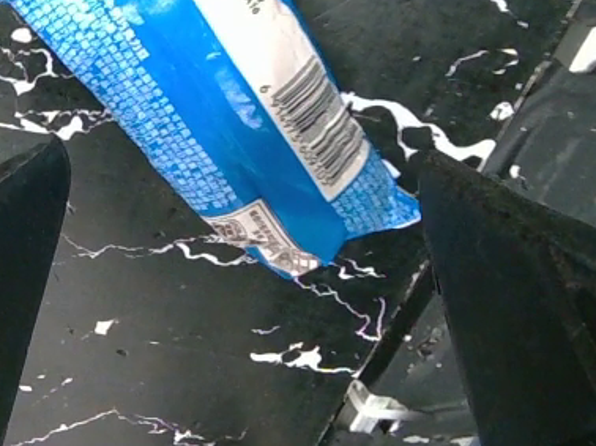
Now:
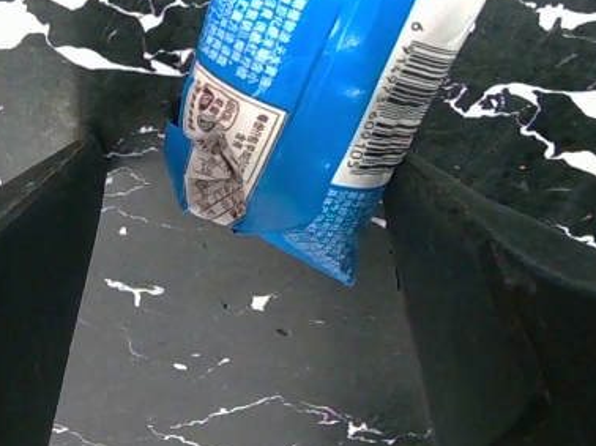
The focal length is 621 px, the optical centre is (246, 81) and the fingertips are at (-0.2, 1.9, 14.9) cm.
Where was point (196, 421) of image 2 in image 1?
[36, 439]
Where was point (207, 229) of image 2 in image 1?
[60, 263]
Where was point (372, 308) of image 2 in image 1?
[200, 328]
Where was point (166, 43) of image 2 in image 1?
[35, 105]
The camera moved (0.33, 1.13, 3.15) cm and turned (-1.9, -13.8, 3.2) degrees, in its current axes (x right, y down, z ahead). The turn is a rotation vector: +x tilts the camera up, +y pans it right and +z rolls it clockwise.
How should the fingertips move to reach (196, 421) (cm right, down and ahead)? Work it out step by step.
Same point in image 1: (36, 439)
Lens distortion: small, but there's too little parallax to triangulate reliably
Estimated depth ~ 19.0 cm
Right of the camera = (x - centre x) * depth / focal length = (196 - 246) * 19.0 / 621 = -1.5 cm
Down from the camera = (y - centre y) * depth / focal length = (421 - 81) * 19.0 / 621 = 10.4 cm
Offset = (right, down, depth) - fingertips = (-1.5, 10.4, 19.0) - (-0.2, 1.9, 14.9) = (-1.3, 8.5, 4.1) cm
If I closed now, would that point be between the fingertips? no
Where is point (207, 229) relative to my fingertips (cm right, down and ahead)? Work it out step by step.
Same point in image 1: (60, 263)
Lens distortion: small
Without the rotation = (60, 263) rotated by (1.9, 13.8, -3.2) degrees = (225, 240)
Parallax in x = 225 - 207 = 18 px
Pixels from centre = 225 - 246 = -21 px
Depth = (focal length * move right - pixels from centre * move ahead) / parallax = (621 * 0.33 - (-21) * 3.15) / 18 = (204.93 - (-66.15)) / 18 = 271.08 / 18 = 15.1 cm
Right of the camera = (x - centre x) * depth / focal length = (207 - 246) * 15.1 / 621 = -0.9 cm
Down from the camera = (y - centre y) * depth / focal length = (229 - 81) * 15.1 / 621 = 3.6 cm
Offset = (right, down, depth) - fingertips = (-0.9, 3.6, 15.1) - (-0.2, 1.9, 14.9) = (-0.7, 1.7, 0.2) cm
If I closed now, would that point be between the fingertips? maybe
